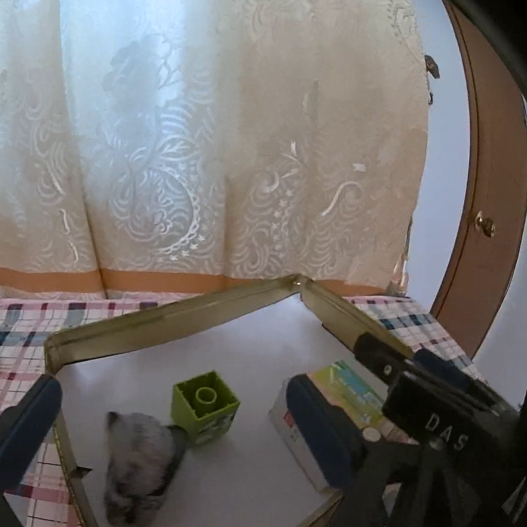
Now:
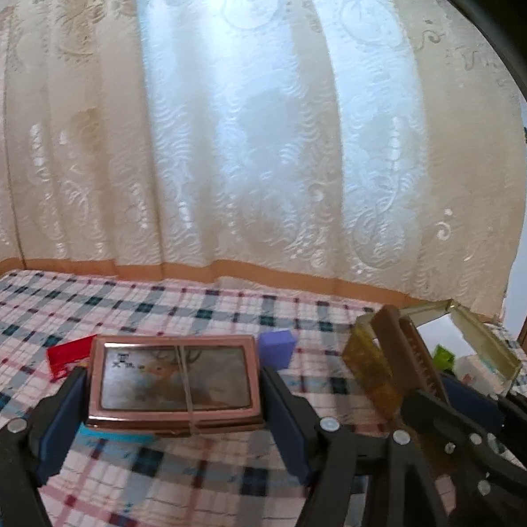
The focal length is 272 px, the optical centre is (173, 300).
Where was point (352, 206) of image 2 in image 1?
[99, 174]
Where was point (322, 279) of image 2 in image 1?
[79, 275]
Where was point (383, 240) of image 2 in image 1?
[151, 208]
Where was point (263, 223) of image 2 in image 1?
[0, 222]
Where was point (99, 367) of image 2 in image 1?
moved
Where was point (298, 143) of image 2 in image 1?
[10, 119]
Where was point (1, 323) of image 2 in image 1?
out of view
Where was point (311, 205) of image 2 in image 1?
[35, 188]
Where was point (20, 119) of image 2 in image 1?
out of view
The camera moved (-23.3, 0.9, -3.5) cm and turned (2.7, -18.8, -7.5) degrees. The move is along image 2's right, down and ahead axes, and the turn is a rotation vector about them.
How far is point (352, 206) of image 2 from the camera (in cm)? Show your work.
Same point in image 1: (99, 174)
Lens distortion: too large to triangulate
Depth ≈ 31.2 cm
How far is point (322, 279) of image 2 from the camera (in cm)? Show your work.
Same point in image 1: (79, 275)
Lens distortion: too large to triangulate
Depth ≈ 37.5 cm
